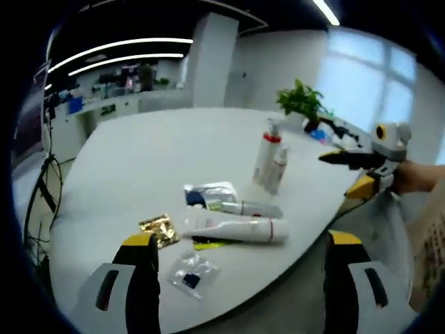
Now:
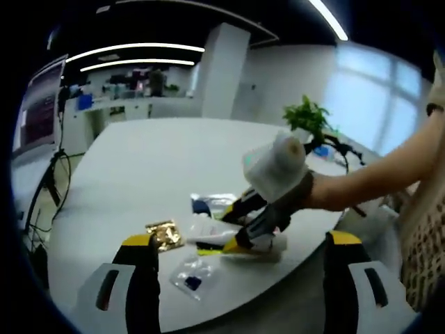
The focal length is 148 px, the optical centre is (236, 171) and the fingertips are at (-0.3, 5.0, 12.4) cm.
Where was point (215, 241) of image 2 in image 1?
[211, 233]
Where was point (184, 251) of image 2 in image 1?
[180, 247]
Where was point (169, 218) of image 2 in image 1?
[162, 213]
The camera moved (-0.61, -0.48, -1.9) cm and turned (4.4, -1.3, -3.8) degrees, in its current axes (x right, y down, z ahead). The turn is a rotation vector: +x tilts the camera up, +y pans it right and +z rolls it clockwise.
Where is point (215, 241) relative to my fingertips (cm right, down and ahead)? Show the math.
In image 1: (211, 233)
Lens distortion: small
Without the rotation = (211, 233) rotated by (-4.4, 1.3, 3.8) degrees = (209, 245)
Shift in x = 209 - 215 = -6 px, too small to triangulate
Depth by eye: about 23.6 cm
Right of the camera: about -3.8 cm
Down from the camera: about 12.2 cm
Offset = (right, down, depth) - fingertips = (-3.8, 12.2, 23.6) - (-0.3, 5.0, 12.4) = (-3.5, 7.2, 11.2) cm
Would closing now pinch that exact spot? no
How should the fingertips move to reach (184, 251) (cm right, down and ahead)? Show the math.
In image 1: (180, 247)
Lens distortion: too large to triangulate
Depth by eye: about 21.9 cm
Right of the camera: about -9.1 cm
Down from the camera: about 14.0 cm
Offset = (right, down, depth) - fingertips = (-9.1, 14.0, 21.9) - (-0.3, 5.0, 12.4) = (-8.8, 9.0, 9.5) cm
Would closing now pinch that exact spot? no
